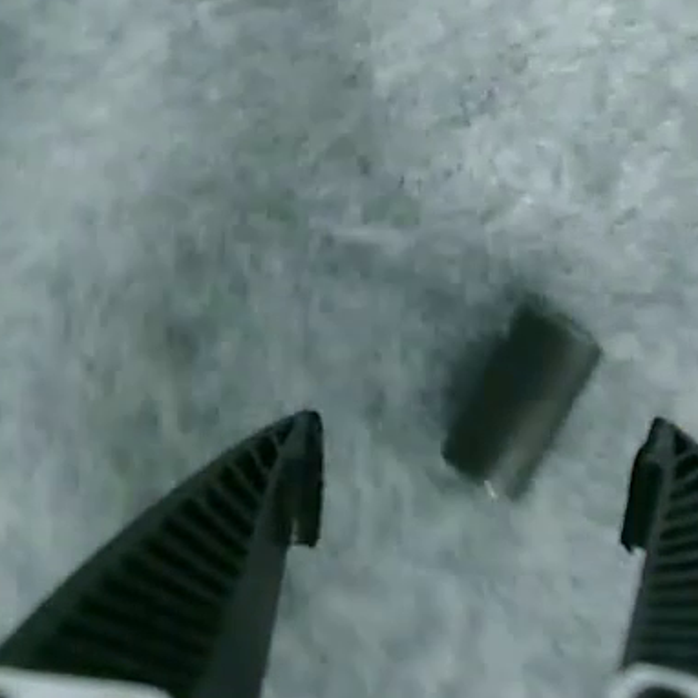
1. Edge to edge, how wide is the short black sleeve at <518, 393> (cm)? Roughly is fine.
2
